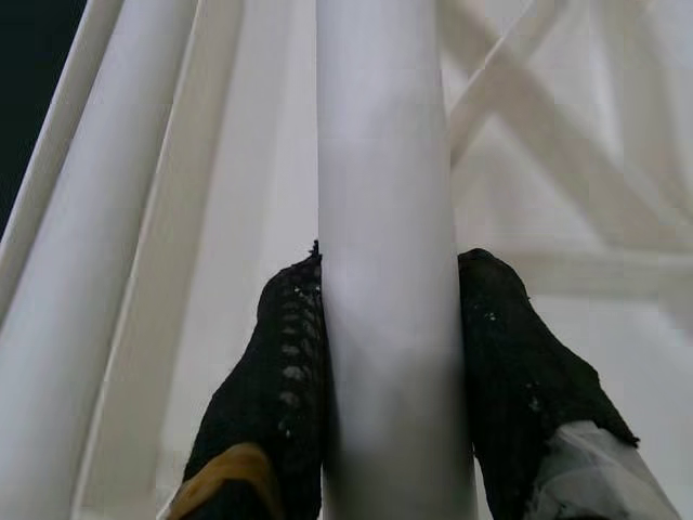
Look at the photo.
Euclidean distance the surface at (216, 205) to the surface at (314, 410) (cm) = 11.7
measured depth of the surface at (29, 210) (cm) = 13.2
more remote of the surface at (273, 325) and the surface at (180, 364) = surface at (180, 364)
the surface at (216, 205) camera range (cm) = 16.3
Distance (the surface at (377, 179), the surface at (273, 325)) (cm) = 3.1
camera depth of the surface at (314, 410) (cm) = 6.2
